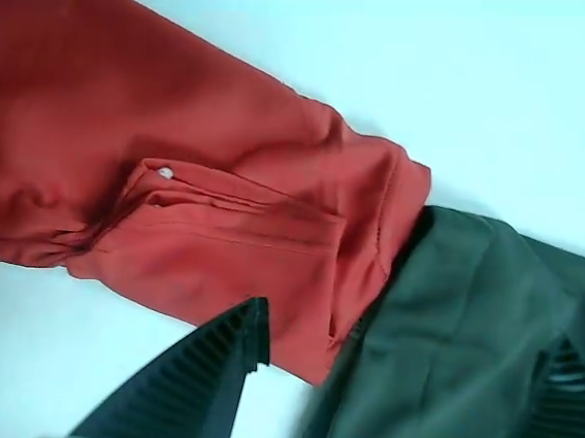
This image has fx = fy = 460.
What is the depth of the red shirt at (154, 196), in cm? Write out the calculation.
Real span: about 12.5 cm
Opposite edges: (119, 292), (210, 45)
Span in the image = sqrt((210 - 119)^2 + (292 - 45)^2) = 263 px
Distance = focal length * real span / span in the image = 460 * 12.5 / 263 = 21.9 cm
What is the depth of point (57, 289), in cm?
22.5
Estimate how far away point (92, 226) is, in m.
0.218
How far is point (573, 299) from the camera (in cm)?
27.0
